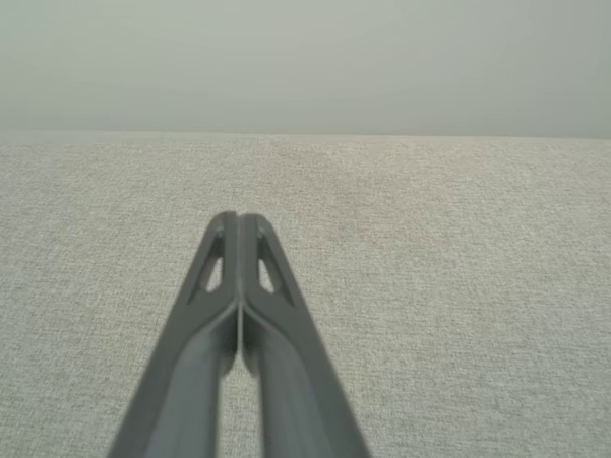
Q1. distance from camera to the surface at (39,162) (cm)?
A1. 37.0 cm

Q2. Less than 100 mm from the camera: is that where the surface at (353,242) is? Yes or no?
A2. No

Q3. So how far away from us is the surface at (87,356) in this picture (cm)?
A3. 23.3 cm

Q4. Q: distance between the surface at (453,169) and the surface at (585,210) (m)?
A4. 0.085 m

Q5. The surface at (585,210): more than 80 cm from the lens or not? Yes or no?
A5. No

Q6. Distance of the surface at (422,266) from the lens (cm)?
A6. 30.2 cm

